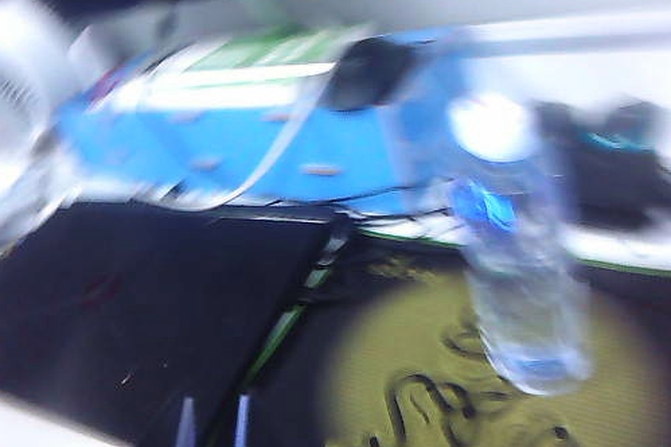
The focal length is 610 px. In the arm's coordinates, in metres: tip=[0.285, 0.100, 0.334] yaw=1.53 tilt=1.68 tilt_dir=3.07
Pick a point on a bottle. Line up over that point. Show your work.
Bottle: at (521, 261)
Going straight down, the gripper lands: below the picture
Offset right in the picture ≈ 0.103 m
Offset up in the picture ≈ 0.206 m
Picture right, in the arm's axes = (cos(yaw), sin(yaw)) = (cos(1.53), sin(1.53)) = (0.041, 0.999)
Picture up, in the arm's axes = (-sin(yaw), cos(yaw)) = (-0.999, 0.041)
Move = offset right * picture right + offset up * picture up = 0.103 * (0.041, 0.999) + 0.206 * (-0.999, 0.041) = (-0.202, 0.111) m
New position = tip + move = (0.285, 0.100) + (-0.202, 0.111) = (0.083, 0.211) m
Distance to move = sqrt((-0.202)^2 + 0.111^2) = 0.230 m
Already lined up (within 0.02 m)? 0.230 >= 0.02, so no
